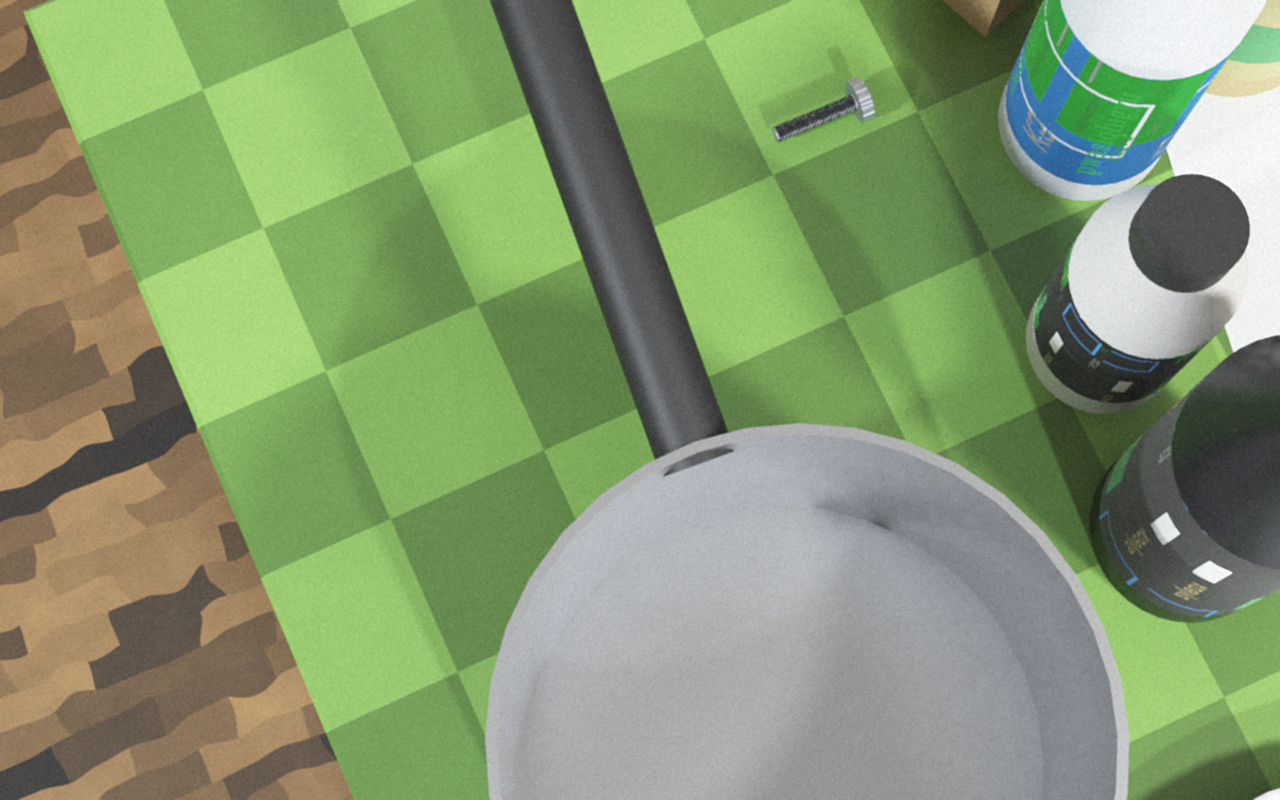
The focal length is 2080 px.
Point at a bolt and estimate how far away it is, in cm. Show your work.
Position in the image: (830, 112)
Edges: (774, 136), (869, 95)
Size in pixels = √((869 − 774)² + (136 − 95)²) = 103 px
Actual size ≈ 3.3 cm
Distance from the camera = focal length × actual size ÷ size in pixels = 2080 × 3.3 ÷ 103 = 66.6 cm
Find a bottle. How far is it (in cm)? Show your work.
Position in the image: (1140, 293)
Edges: (1082, 231), (1200, 349)
Size in pixels = √((1200 − 1082)² + (349 − 231)²) = 167 px
Actual size ≈ 4.7 cm
Distance from the camera = focal length × actual size ÷ size in pixels = 2080 × 4.7 ÷ 167 = 58.5 cm
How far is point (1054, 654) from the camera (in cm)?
60.2
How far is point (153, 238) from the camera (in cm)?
68.1
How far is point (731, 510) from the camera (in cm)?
65.5
